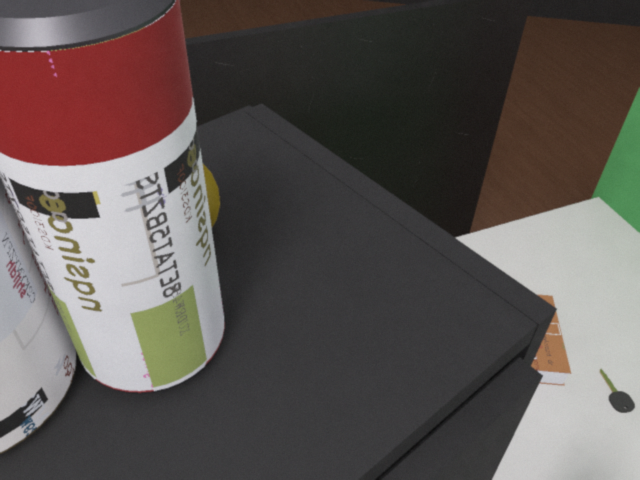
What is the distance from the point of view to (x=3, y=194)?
16.3 cm

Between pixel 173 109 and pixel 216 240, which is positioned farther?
pixel 216 240

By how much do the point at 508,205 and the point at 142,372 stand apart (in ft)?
6.824

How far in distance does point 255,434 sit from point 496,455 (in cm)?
12.6

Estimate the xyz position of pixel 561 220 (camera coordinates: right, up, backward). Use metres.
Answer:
(0.385, 0.031, -0.966)

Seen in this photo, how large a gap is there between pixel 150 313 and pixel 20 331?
0.037m

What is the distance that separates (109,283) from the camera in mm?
168

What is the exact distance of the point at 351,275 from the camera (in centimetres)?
25.4

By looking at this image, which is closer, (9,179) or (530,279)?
(9,179)

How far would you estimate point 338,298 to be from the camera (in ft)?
0.803

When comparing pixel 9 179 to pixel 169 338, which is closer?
pixel 9 179

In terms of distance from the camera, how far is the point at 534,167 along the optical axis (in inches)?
90.77

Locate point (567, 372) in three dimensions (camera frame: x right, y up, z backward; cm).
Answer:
(29.7, -15.9, -72.7)

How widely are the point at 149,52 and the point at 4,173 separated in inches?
1.97

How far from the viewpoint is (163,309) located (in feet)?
0.598

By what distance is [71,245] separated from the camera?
0.518 feet

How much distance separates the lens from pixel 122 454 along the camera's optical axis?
19.5 centimetres
